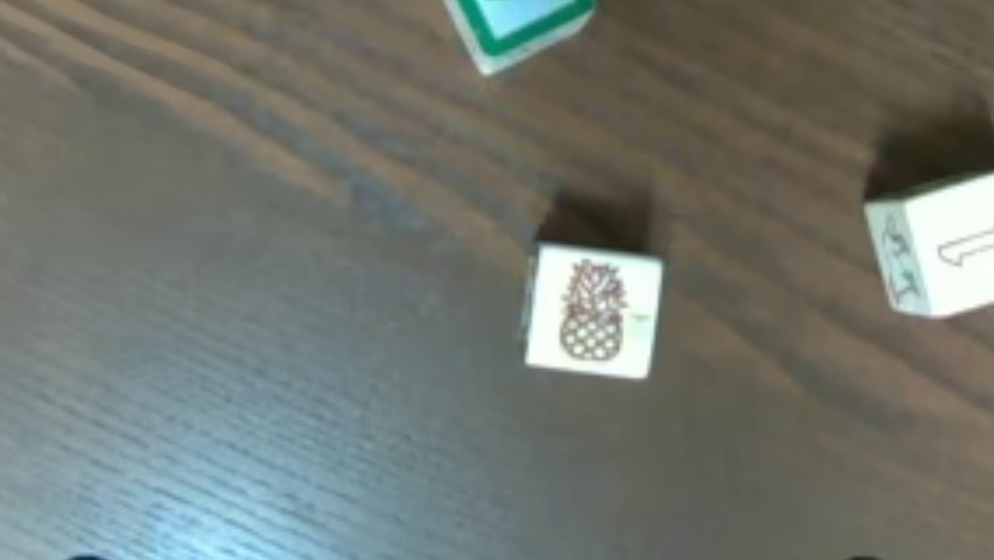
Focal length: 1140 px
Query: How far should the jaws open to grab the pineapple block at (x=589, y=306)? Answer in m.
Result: 0.031 meters.
